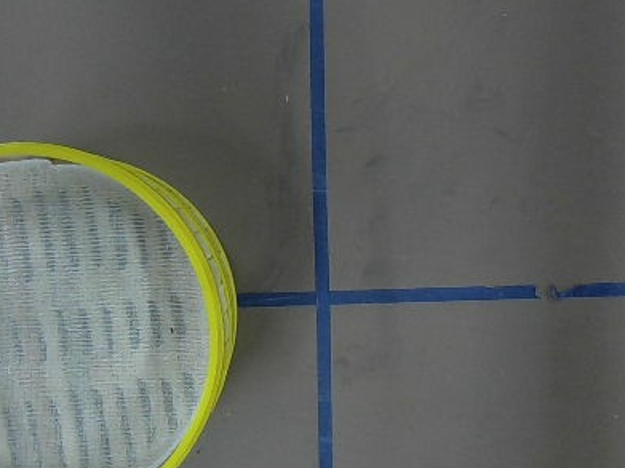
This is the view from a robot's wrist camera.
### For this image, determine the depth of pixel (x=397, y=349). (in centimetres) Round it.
Its depth is about 54cm.

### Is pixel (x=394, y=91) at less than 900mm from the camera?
Yes

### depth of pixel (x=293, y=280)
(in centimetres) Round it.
53cm, roughly.

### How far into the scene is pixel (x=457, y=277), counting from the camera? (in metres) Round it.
Pixel (x=457, y=277) sits about 0.53m away.

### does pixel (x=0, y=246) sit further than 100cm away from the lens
No

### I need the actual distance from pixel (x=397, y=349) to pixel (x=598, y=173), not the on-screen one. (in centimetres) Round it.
19cm or so.

